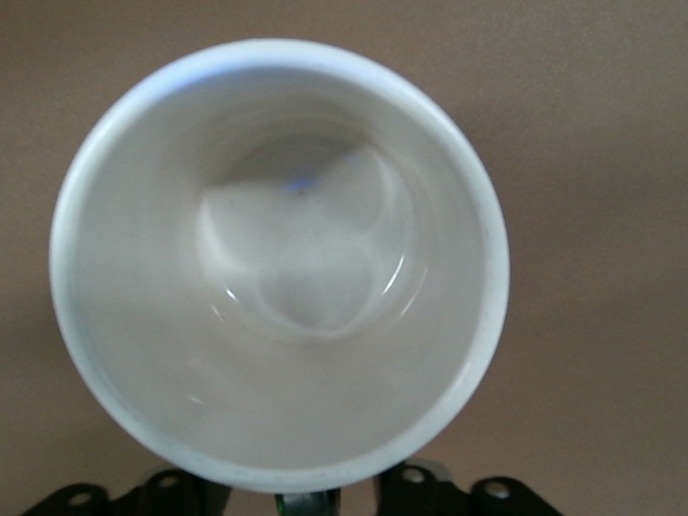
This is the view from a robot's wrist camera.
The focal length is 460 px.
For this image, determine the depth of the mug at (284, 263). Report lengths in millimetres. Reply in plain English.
Along the camera's viewing axis, the mug at (284, 263) is 175 millimeters out.
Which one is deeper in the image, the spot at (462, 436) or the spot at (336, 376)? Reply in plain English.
Comparing the spot at (336, 376) with the spot at (462, 436), the object at greater depth is the spot at (462, 436).
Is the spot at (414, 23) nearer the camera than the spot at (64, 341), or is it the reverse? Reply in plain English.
When the spot at (414, 23) and the spot at (64, 341) are compared by distance to the camera, the closer is the spot at (414, 23).
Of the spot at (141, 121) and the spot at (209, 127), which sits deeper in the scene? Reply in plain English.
Out of the spot at (141, 121) and the spot at (209, 127), the one further from the camera is the spot at (209, 127).
